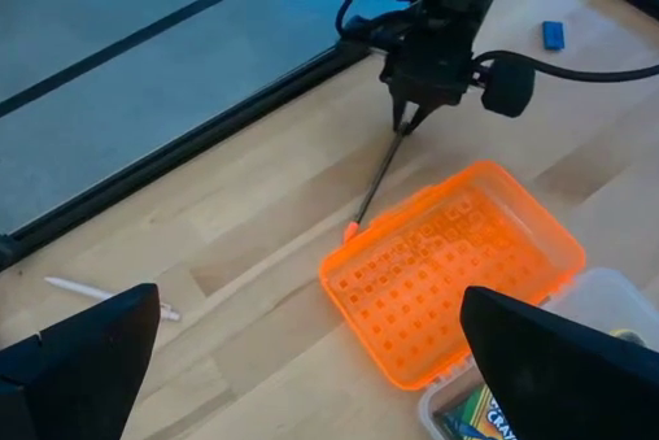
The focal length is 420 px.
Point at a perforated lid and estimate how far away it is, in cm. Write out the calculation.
Location: (470, 234)
Opposite edges: (357, 336), (536, 202)
Size in the image = sqrt((536 - 357)**2 + (336 - 202)**2) = 224 px
True size ~ 21.5 cm
Distance = focal length * true size / size in the image = 420 * 21.5 / 224 = 40.3 cm
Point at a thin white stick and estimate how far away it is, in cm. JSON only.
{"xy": [61, 283], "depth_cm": 41.1}
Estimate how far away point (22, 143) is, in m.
1.50
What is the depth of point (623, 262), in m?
0.40
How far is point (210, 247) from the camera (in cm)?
42.6
